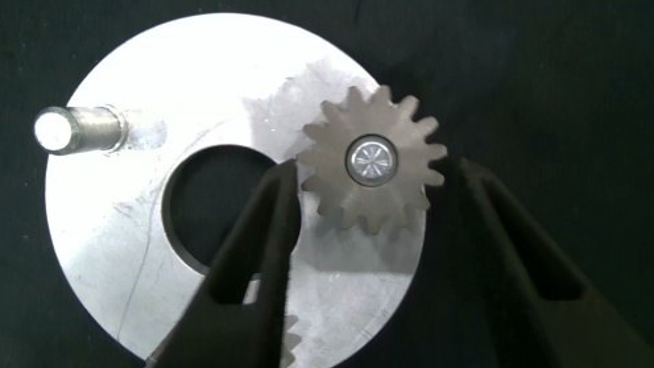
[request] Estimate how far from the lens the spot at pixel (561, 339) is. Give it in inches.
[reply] 3 inches.
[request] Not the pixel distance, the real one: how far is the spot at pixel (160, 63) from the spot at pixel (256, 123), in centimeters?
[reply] 4 centimeters.
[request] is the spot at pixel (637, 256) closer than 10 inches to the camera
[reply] Yes.
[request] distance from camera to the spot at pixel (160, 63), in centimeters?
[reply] 15 centimeters.
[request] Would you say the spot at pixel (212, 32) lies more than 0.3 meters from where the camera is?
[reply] No.
